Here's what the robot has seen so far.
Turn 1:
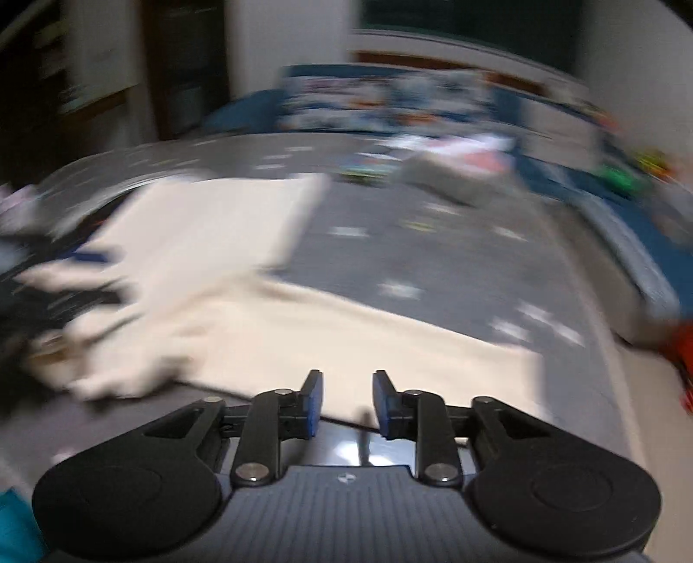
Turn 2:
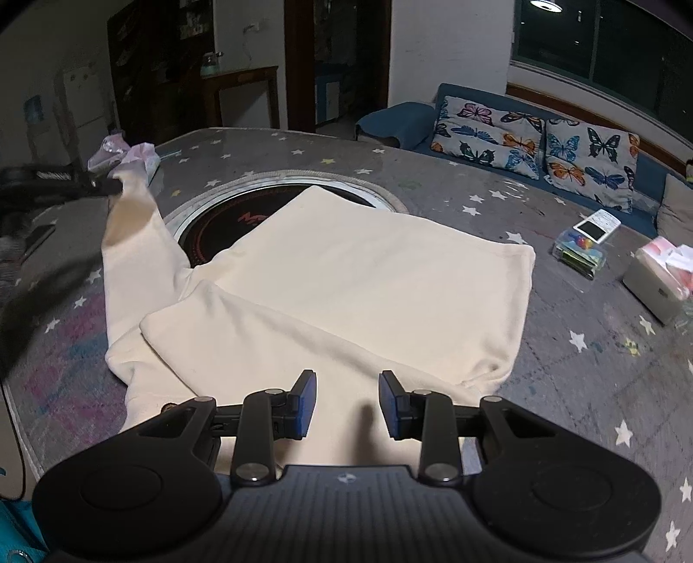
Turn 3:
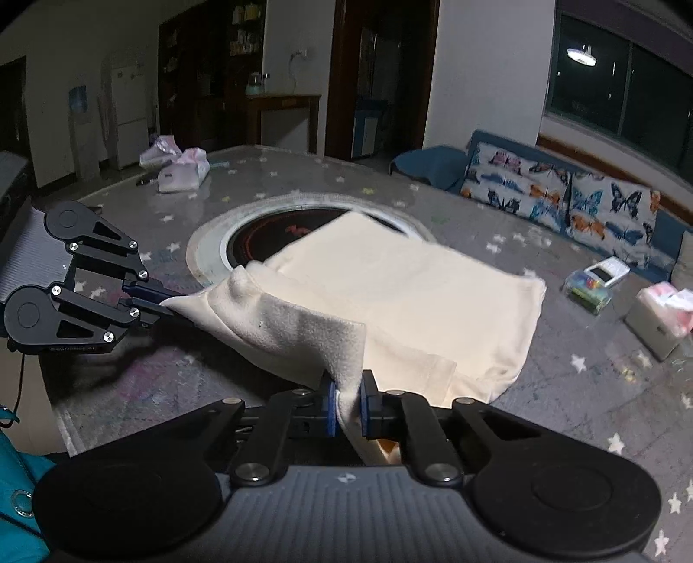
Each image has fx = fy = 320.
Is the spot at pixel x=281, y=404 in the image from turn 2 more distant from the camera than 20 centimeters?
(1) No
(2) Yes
1
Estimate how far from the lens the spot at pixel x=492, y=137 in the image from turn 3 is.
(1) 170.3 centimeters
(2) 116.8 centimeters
1
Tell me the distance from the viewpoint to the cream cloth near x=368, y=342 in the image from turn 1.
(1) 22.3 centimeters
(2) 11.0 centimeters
1
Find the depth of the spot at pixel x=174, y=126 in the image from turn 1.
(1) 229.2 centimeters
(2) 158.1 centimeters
1
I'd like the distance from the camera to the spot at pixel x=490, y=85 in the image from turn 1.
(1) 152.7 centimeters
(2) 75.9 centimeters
1
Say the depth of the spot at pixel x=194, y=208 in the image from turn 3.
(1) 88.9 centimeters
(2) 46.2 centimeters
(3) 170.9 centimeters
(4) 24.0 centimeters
2
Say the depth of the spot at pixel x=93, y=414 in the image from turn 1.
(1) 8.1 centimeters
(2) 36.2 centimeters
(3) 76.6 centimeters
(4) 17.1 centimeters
4
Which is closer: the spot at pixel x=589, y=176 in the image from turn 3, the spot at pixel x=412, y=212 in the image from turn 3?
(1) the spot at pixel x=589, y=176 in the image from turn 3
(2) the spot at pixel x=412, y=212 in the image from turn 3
2
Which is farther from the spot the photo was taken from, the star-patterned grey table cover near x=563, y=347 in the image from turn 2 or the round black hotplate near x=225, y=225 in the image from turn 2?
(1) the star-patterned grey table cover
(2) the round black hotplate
2
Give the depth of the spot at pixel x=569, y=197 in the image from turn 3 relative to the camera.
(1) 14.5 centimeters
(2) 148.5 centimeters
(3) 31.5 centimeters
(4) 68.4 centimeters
2
